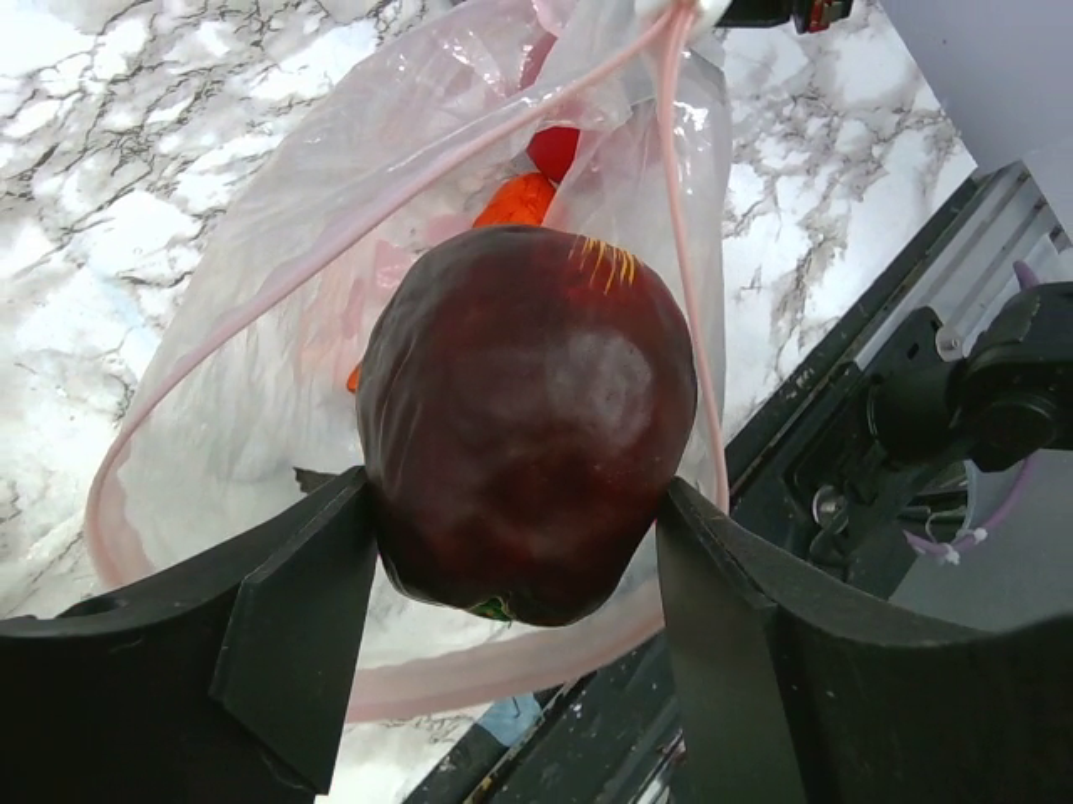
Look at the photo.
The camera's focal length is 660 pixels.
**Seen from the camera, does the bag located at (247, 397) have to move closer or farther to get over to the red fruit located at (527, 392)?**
closer

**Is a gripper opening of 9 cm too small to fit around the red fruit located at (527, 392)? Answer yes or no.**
No

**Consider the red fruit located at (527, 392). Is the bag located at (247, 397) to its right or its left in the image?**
left

